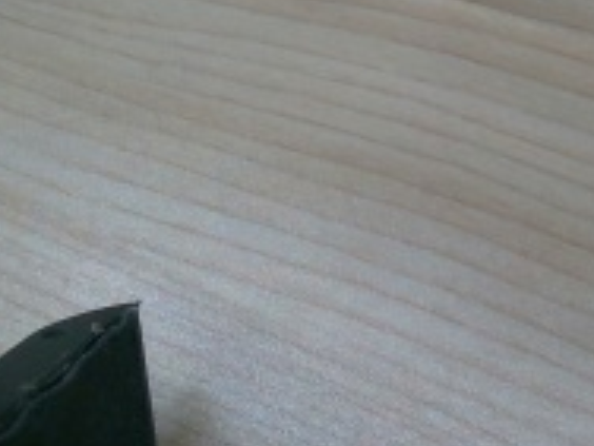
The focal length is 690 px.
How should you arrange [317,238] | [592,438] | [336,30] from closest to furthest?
[592,438]
[317,238]
[336,30]

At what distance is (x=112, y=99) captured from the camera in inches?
5.37

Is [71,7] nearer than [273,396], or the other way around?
[273,396]

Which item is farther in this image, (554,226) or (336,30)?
(336,30)

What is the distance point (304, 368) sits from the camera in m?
0.105

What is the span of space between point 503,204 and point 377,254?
2.3cm

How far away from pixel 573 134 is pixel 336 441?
0.068m

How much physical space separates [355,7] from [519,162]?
0.048 m

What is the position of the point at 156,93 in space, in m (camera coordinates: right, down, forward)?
(-0.025, -0.024, 0.136)

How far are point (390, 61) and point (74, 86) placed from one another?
0.059 m

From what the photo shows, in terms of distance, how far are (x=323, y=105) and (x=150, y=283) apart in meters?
0.044

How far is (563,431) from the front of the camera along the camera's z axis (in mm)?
93

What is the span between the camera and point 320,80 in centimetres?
13.2

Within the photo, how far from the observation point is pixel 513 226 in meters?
0.111

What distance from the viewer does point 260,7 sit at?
14.4 centimetres

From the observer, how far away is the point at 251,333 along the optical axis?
10.9 cm

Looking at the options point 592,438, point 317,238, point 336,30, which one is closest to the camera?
point 592,438

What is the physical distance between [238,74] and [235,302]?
47mm

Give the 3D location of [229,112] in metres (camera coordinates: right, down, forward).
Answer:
(-0.012, -0.020, 0.131)

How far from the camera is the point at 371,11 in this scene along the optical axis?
0.457 ft

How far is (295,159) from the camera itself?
0.407 ft

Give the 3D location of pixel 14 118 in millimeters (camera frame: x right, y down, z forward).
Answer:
(-50, -18, 137)

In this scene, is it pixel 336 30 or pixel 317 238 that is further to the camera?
pixel 336 30
